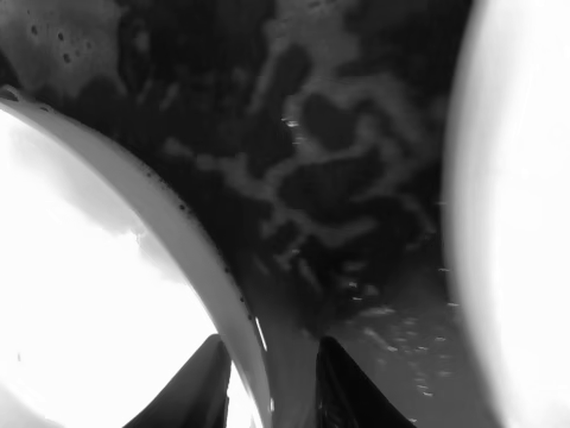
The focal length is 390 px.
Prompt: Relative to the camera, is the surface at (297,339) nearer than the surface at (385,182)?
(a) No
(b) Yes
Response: a

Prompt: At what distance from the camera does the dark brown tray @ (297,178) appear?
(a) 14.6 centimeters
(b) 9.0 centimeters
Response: b

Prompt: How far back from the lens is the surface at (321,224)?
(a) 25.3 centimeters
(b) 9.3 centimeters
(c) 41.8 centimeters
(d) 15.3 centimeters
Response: b

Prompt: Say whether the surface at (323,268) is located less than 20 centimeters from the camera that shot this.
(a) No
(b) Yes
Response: b

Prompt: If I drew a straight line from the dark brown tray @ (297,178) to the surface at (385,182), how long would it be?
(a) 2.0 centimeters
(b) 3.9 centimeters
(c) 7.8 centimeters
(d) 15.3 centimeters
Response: a

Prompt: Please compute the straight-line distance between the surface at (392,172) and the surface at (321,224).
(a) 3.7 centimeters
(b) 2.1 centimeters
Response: b

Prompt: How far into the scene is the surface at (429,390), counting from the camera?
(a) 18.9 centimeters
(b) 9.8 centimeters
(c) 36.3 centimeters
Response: b

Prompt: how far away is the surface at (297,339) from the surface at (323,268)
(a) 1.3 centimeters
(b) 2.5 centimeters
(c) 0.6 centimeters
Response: b

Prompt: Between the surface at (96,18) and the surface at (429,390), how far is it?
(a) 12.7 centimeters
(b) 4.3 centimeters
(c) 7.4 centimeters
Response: a

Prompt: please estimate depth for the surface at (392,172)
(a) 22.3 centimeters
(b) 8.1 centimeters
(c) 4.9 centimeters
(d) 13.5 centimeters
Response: b

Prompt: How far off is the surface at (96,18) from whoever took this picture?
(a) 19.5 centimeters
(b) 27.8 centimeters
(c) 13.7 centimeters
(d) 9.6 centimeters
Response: d

